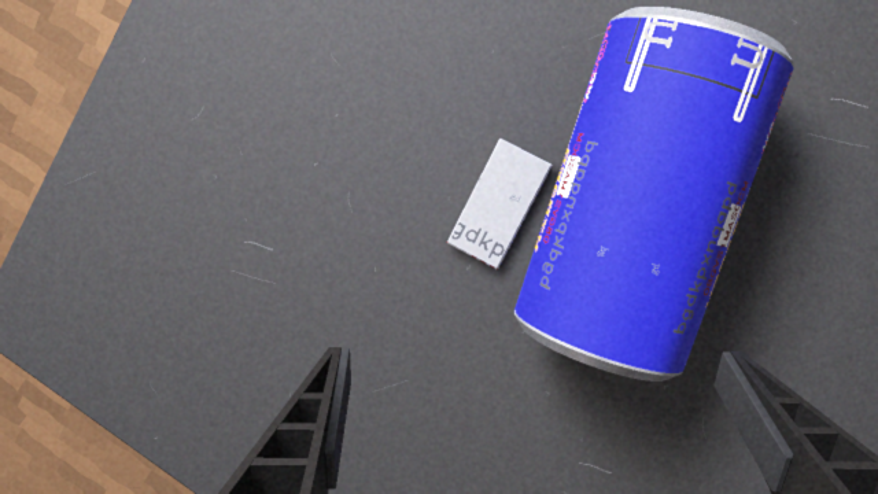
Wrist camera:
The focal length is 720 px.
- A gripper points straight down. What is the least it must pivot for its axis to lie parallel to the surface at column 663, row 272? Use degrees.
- 72 degrees
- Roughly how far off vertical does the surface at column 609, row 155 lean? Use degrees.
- 57 degrees
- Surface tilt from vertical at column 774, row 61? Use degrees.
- 47 degrees
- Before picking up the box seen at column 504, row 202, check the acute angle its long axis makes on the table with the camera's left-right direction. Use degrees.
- 63 degrees
